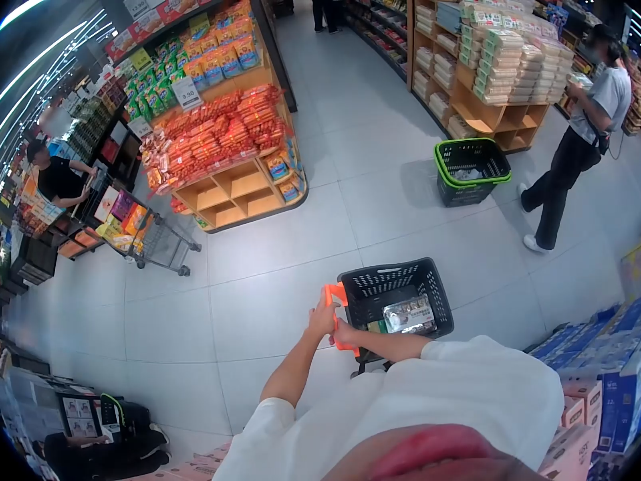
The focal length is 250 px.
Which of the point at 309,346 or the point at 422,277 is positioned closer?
the point at 309,346

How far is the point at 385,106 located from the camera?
2.139 meters

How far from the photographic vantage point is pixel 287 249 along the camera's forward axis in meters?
1.754

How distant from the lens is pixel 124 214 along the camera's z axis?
4.754ft

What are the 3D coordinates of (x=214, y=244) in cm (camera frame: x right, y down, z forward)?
(-85.5, 4.0, 187.9)

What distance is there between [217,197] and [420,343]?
4.863 feet

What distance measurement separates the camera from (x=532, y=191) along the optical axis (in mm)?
1490

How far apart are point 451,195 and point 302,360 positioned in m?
1.442

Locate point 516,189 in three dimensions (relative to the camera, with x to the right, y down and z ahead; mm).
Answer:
(1618, -392, 1539)

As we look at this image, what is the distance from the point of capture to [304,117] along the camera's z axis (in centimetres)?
228.8

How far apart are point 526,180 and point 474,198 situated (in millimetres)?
637

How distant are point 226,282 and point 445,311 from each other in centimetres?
148.7

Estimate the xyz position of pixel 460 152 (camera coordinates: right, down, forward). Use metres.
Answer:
(0.973, -0.600, 1.450)

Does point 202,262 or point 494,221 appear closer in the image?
point 494,221

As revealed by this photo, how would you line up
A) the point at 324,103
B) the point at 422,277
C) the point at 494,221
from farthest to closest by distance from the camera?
the point at 324,103 → the point at 494,221 → the point at 422,277

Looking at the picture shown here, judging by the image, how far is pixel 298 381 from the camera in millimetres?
477

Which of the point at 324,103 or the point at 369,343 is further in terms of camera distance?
the point at 324,103

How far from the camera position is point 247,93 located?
44.94 inches

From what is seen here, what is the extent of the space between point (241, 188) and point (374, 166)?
3.501 ft

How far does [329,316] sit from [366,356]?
332mm

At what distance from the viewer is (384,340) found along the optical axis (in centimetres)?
54.7

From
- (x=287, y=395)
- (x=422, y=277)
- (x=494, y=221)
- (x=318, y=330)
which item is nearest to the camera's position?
(x=287, y=395)

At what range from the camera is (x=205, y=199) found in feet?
5.157
